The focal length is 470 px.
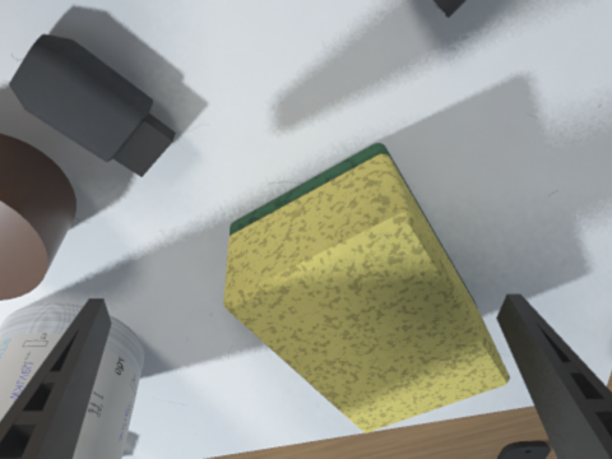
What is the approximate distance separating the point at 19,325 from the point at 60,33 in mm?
111

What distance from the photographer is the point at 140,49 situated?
4.86 inches

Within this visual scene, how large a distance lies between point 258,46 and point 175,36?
0.02 meters

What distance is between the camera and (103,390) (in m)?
0.17

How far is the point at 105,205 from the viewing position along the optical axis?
15.4 centimetres

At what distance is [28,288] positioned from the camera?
138mm

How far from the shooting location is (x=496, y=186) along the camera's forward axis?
0.16m

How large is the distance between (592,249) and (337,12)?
13.4 centimetres

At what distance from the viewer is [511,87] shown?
13.9 centimetres

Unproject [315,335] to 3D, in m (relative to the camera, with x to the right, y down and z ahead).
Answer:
(0.003, 0.032, 0.143)

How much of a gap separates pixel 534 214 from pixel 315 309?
9.0 centimetres

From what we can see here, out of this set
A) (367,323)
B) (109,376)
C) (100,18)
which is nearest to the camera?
(100,18)

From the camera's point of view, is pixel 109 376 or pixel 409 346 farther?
pixel 109 376

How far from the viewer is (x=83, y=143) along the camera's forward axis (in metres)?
0.12

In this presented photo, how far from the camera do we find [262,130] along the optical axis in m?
0.14

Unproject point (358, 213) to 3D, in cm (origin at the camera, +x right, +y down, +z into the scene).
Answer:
(1.4, -0.4, 12.7)
